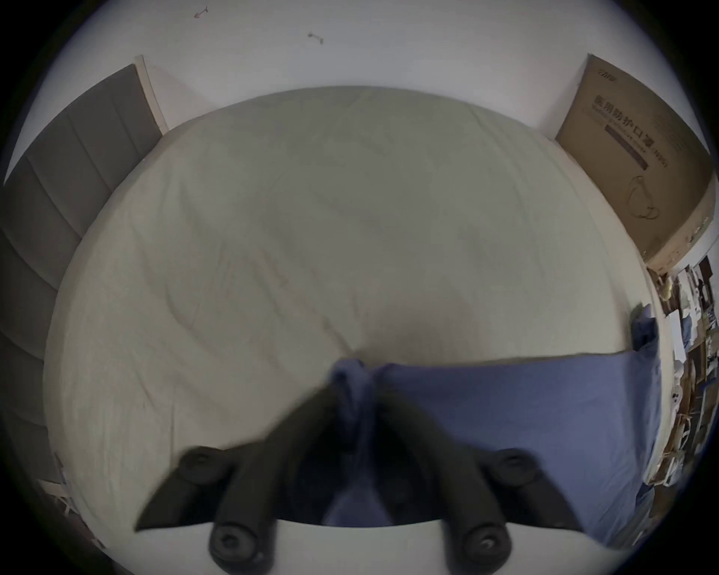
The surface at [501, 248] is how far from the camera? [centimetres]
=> 15.5 cm
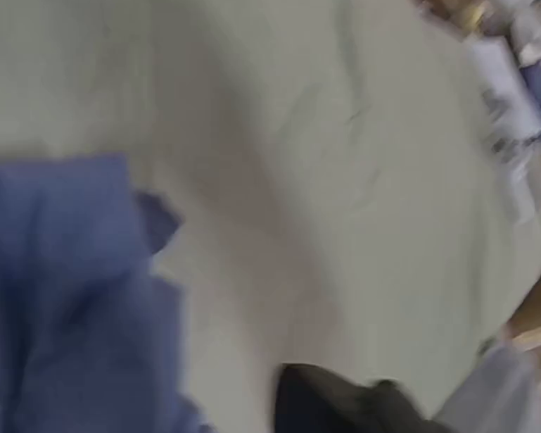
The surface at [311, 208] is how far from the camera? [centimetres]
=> 25.5 cm
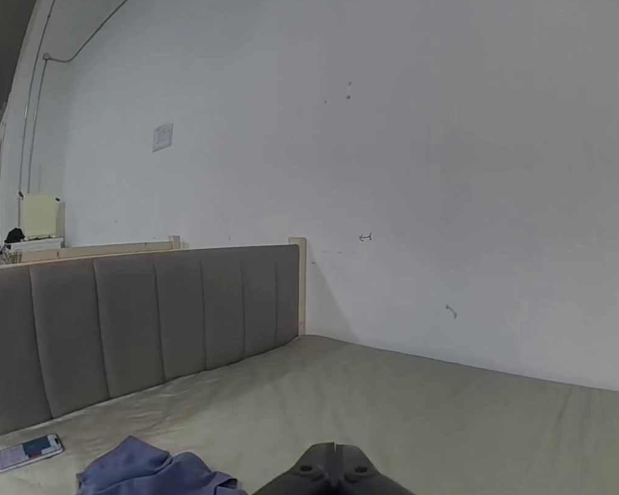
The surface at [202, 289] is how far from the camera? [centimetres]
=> 97.2 cm
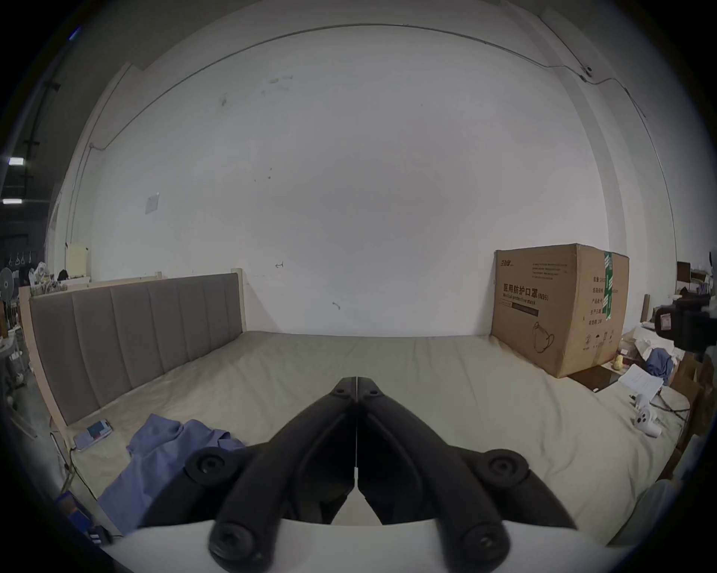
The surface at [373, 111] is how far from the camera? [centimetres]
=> 102.7 cm
